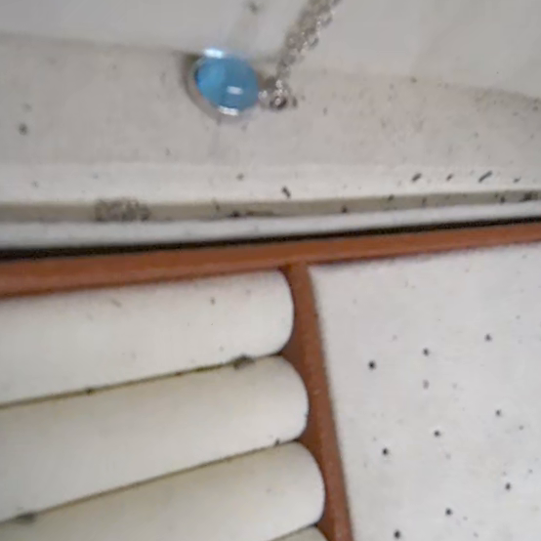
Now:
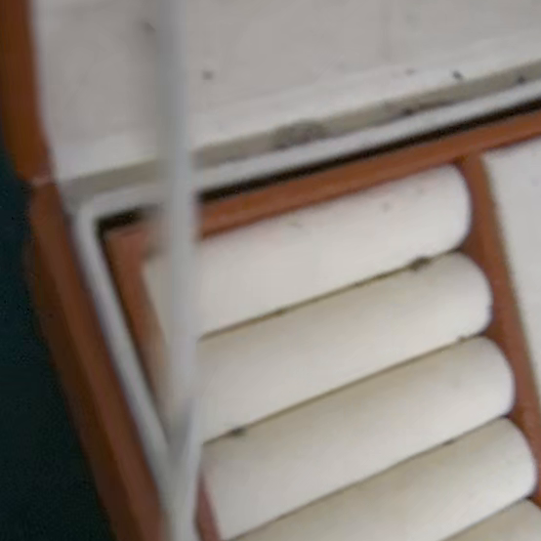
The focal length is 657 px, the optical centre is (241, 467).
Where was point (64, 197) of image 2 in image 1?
moved
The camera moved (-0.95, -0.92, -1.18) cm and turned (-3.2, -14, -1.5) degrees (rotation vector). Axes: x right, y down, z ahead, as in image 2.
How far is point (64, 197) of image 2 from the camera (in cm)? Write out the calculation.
Same point in image 1: it moved, so can't triangulate
Depth: about 8.5 cm
